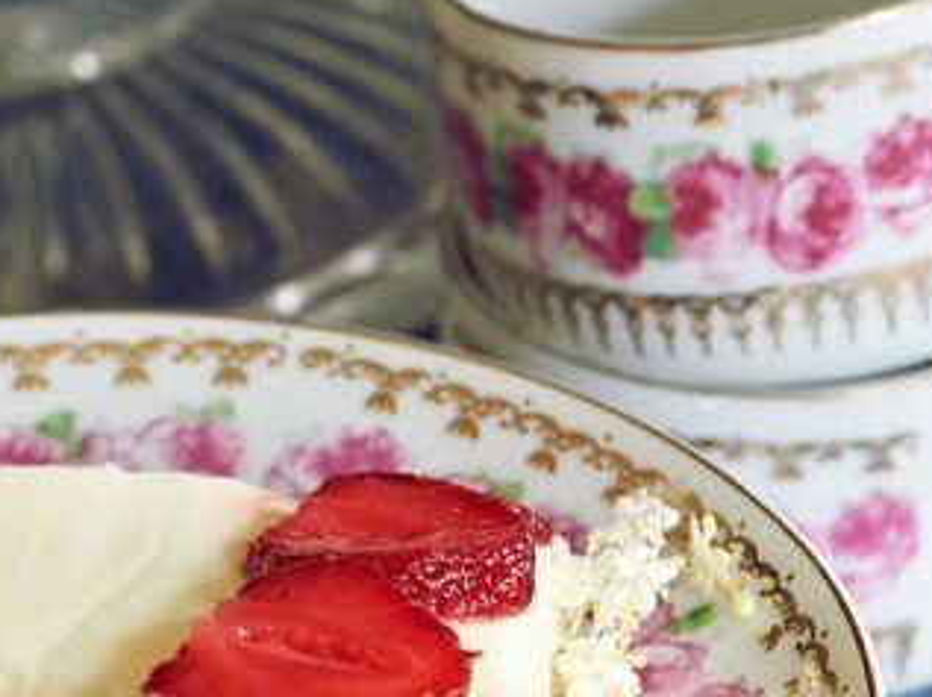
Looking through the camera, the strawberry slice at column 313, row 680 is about sixty-four centimetres away.
